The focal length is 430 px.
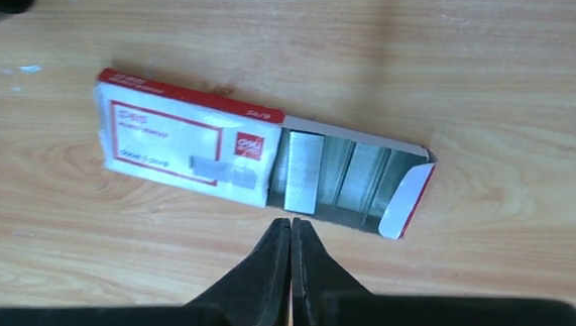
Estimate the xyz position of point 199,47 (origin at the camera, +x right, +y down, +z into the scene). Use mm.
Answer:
(-31, -40, 151)

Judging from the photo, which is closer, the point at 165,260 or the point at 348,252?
the point at 348,252

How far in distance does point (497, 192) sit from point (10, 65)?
0.636 feet

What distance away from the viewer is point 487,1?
0.417 feet

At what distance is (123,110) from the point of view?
6.19 inches

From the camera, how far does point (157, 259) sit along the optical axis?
0.219 metres

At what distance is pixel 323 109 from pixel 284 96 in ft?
0.048

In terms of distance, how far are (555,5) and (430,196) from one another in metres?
0.076

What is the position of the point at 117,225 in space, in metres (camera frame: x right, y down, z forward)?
(-0.083, 0.031, 0.210)

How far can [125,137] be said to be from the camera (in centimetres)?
16.4

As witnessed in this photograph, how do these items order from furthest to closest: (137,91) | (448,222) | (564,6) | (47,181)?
(47,181)
(448,222)
(137,91)
(564,6)

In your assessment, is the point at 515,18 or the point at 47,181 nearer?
the point at 515,18

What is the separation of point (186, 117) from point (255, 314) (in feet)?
0.327

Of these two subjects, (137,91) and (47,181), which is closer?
(137,91)

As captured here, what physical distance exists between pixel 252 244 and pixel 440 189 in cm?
8.7

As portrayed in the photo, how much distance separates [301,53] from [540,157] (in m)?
0.091

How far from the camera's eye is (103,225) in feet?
0.695

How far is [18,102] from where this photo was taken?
179 mm

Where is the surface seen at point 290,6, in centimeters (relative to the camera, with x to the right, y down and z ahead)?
(0.1, -4.9, 13.8)

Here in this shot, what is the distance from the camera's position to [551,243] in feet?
0.558

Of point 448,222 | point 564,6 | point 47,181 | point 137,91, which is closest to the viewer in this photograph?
point 564,6

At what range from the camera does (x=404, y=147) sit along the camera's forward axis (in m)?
0.154

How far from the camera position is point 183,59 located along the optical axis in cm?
15.5
